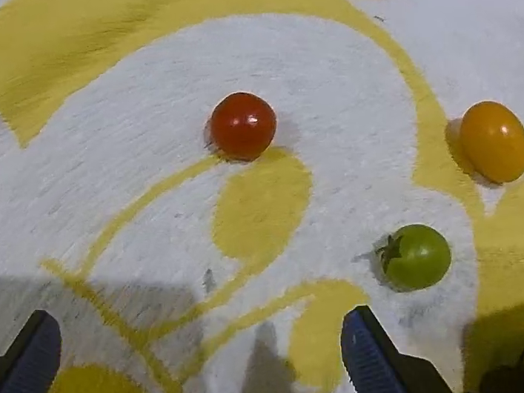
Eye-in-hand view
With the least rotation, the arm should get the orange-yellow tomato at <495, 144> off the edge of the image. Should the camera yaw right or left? left
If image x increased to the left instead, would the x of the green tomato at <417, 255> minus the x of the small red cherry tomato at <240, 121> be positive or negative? negative
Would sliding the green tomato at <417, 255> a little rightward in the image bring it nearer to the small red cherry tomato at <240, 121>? no
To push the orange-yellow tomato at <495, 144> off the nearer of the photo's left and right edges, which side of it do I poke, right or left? left
